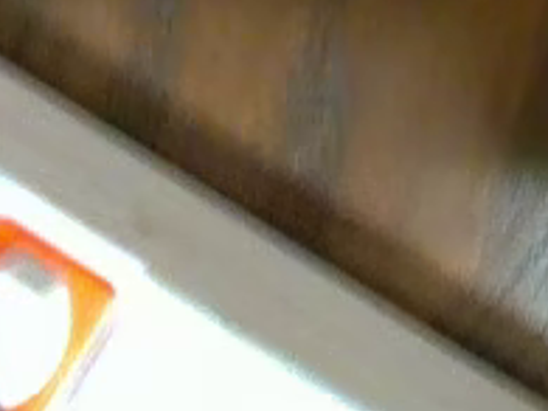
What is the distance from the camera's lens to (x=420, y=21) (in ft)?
0.305

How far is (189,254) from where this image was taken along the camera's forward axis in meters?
0.101

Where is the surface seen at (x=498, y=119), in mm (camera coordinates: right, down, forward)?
(24, -9, 95)

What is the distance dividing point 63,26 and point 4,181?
22 millimetres

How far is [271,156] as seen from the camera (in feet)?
0.352

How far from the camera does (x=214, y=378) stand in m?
0.096

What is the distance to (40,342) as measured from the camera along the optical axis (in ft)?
0.325

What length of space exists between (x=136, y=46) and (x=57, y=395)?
0.127 ft

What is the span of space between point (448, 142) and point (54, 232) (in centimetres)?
4.2

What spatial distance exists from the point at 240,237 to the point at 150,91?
0.79 inches

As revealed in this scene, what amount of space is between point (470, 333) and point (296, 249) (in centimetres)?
2.3

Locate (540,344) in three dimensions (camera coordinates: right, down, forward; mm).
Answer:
(32, 17, 106)

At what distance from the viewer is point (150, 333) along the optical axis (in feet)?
0.317

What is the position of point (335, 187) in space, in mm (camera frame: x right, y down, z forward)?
(7, -2, 106)

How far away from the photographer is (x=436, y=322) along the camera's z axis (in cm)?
11.0

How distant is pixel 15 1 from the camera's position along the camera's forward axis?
4.31 inches

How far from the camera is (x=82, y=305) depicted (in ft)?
0.321
